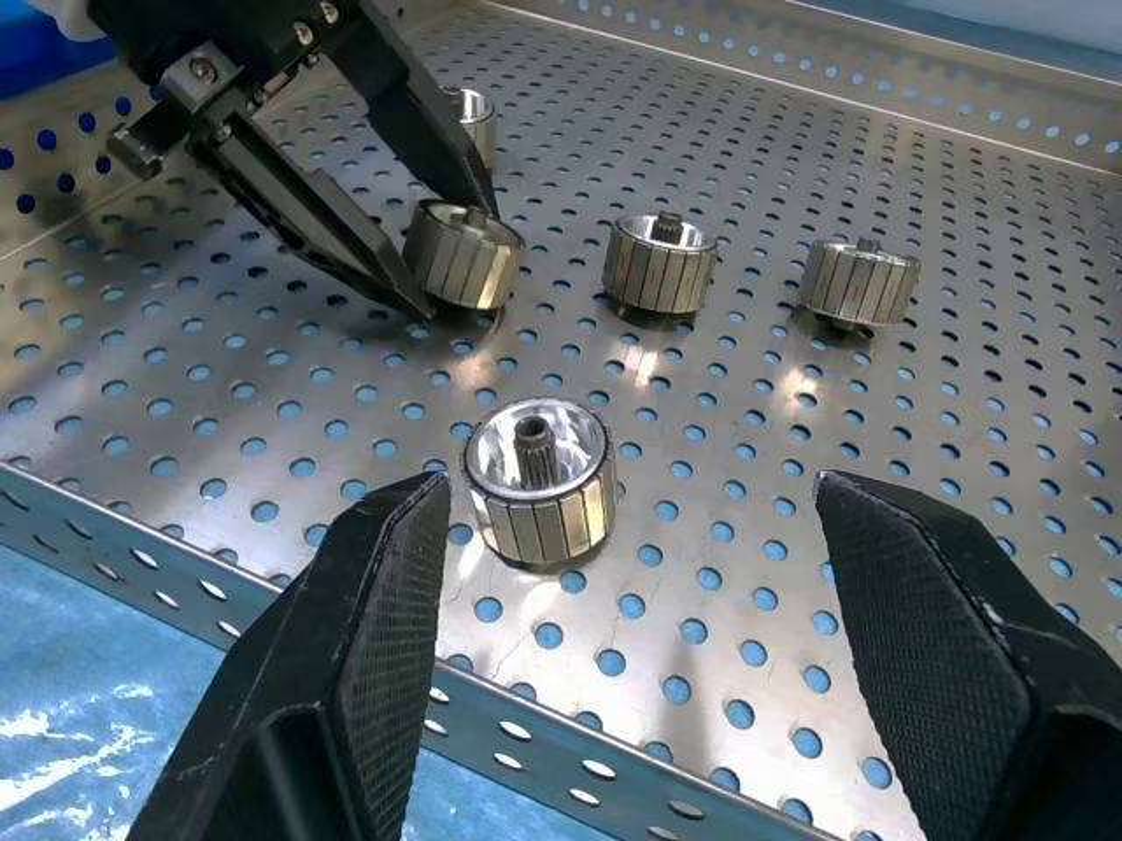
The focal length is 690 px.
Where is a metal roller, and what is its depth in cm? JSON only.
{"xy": [539, 463], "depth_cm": 15.9}
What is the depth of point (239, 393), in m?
0.193
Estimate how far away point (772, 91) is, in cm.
39.8
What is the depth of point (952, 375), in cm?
23.7
